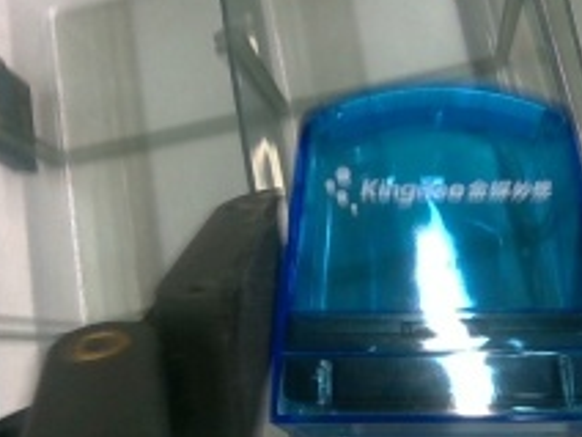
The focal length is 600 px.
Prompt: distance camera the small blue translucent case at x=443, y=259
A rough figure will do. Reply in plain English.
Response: The distance between the lens and the small blue translucent case at x=443, y=259 is 9 centimetres.

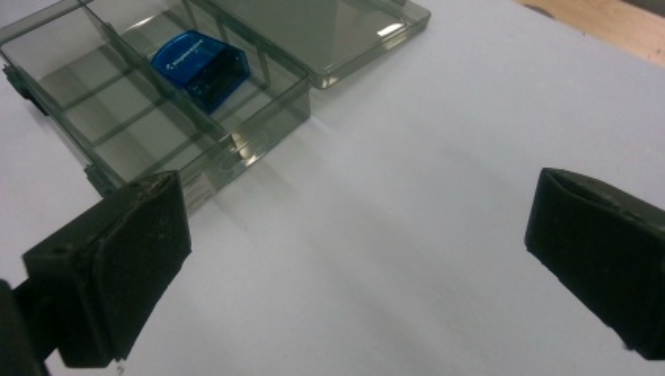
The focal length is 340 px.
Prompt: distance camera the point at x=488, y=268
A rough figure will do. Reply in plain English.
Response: The distance between the lens and the point at x=488, y=268 is 19 centimetres.

